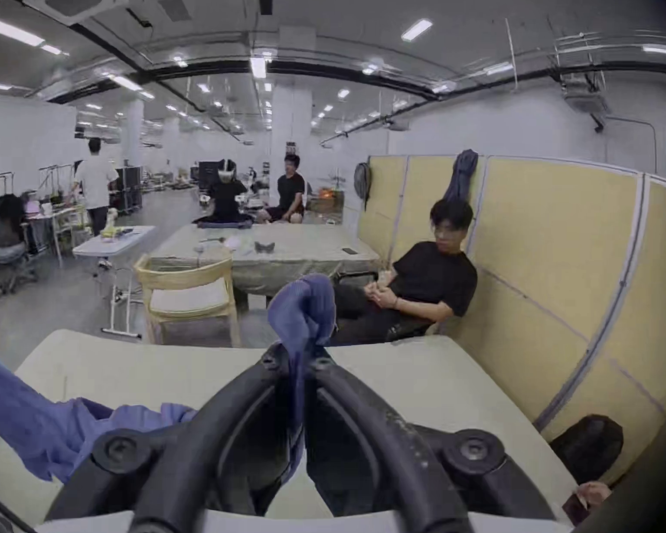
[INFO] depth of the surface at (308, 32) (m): 4.40
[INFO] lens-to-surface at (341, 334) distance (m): 1.19
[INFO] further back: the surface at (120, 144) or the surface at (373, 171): surface at (120, 144)
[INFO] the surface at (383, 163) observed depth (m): 2.58
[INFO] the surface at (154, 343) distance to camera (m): 1.11
